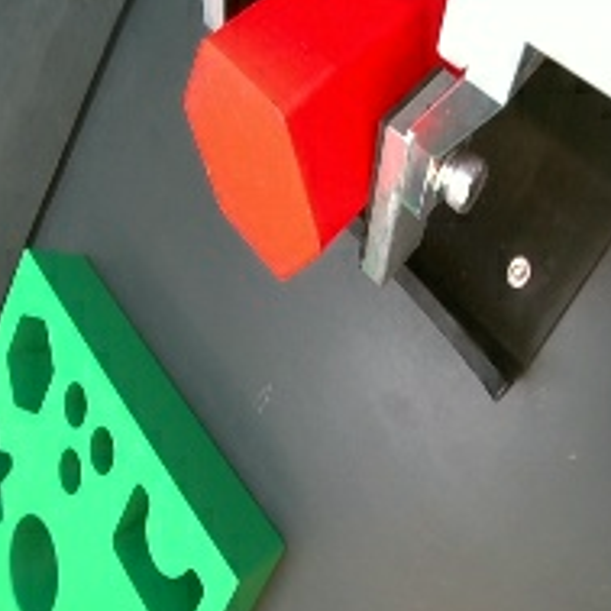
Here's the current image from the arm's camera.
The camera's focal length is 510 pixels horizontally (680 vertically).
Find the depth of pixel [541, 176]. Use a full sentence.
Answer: Pixel [541, 176] has a depth from the camera of 23.4 centimeters.
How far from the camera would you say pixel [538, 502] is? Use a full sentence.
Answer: The distance from the camera to pixel [538, 502] is 23.9 centimeters.
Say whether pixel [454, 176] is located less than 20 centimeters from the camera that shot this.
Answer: yep
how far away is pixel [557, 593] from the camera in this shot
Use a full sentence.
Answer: Pixel [557, 593] has a depth from the camera of 23.5 centimeters.
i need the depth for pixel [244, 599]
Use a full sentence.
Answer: The image puts pixel [244, 599] at a depth of 28.1 centimeters.
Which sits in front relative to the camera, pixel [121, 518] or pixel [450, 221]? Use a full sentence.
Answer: Of pixel [121, 518] and pixel [450, 221], nearest the camera position is pixel [450, 221].
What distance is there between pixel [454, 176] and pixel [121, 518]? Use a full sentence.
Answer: The Euclidean distance from pixel [454, 176] to pixel [121, 518] measures 26.3 centimeters.
